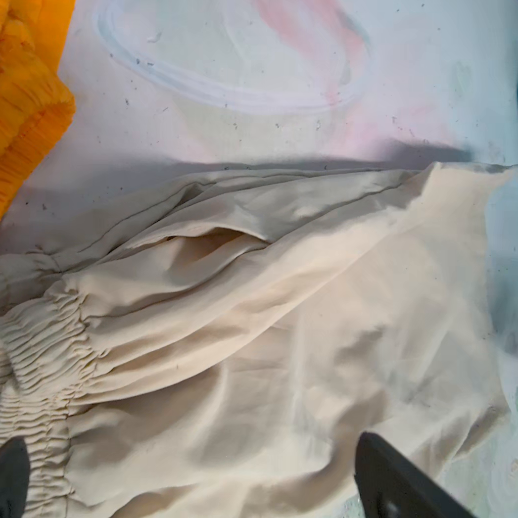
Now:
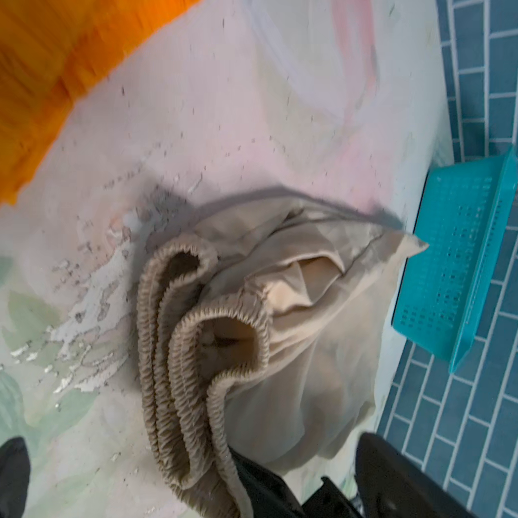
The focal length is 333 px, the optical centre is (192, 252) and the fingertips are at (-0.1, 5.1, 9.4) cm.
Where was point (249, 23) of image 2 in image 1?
[157, 85]
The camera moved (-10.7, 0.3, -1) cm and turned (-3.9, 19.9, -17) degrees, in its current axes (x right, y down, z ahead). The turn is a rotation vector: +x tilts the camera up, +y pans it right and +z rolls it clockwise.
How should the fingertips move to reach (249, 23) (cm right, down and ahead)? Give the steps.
In image 1: (157, 85)
Lens distortion: small
Without the rotation = (157, 85) rotated by (3.9, -19.9, 17) degrees = (91, 20)
Parallax in x = 91 - 249 = -158 px
Pixels from centre = 91 - 192 = -101 px
Depth = (focal length · move right - pixels from centre · move ahead) / parallax = (333 · (-10.7) - (-101) · (-1)) / (-158) = (-3563.1 - 101) / (-158) = -3664.1 / (-158) = 23.2 cm
Right of the camera ≈ 4.0 cm
Down from the camera ≈ -15.0 cm
Offset = (right, down, depth) - fingertips = (4.0, -15.0, 23.2) - (-0.1, 5.1, 9.4) = (4.1, -20.1, 13.8) cm
Between the fingers? no
